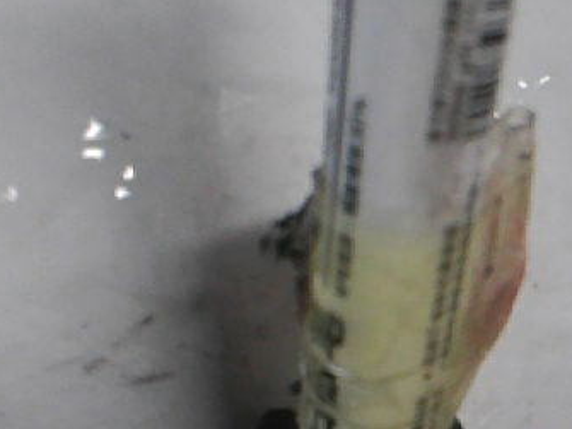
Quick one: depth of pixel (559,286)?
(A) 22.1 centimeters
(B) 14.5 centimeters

B

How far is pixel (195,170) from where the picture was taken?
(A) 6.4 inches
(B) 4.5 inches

B

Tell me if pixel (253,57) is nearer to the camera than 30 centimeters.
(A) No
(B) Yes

B

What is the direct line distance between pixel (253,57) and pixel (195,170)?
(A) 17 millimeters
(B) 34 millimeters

A

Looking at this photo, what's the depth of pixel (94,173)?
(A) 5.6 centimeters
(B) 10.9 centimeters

B

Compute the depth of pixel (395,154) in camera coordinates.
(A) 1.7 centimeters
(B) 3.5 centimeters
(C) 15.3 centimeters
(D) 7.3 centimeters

D

